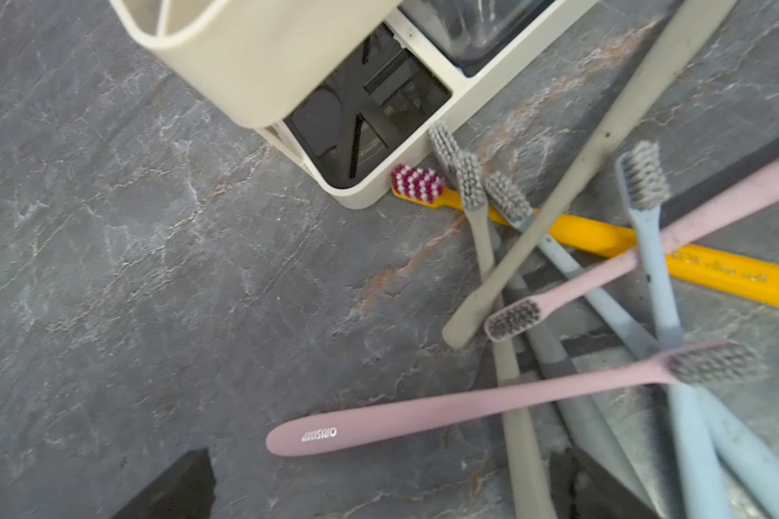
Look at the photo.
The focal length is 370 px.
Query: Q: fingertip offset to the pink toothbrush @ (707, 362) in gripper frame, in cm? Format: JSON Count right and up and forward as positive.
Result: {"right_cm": 9.8, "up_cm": 1.4, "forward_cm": 2.2}
